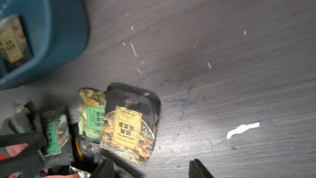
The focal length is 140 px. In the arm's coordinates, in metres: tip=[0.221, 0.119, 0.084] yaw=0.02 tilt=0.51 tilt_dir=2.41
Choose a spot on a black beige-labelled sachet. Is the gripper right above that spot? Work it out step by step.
Black beige-labelled sachet: pixel (128, 127)
Spot straight below the gripper: (179, 123)
Error right in the picture ≈ -0.067 m
Error up in the picture ≈ -0.012 m
Picture right, in the arm's axes = (cos(yaw), sin(yaw)) = (cos(0.02), sin(0.02)) = (1.000, 0.020)
Picture up, in the arm's axes = (-sin(yaw), cos(yaw)) = (-0.020, 1.000)
Move = error right × picture right + error up × picture up = -0.067 × (1.000, 0.020) + (-0.012) × (-0.020, 1.000) = (-0.067, -0.013) m
Target = tip + move = (0.221, 0.119) + (-0.067, -0.013) = (0.154, 0.106) m
Distance to move = √((-0.067)² + (-0.013)²) = 0.068 m
Lined up (within 0.02 m)? 0.068 ≥ 0.02, so no
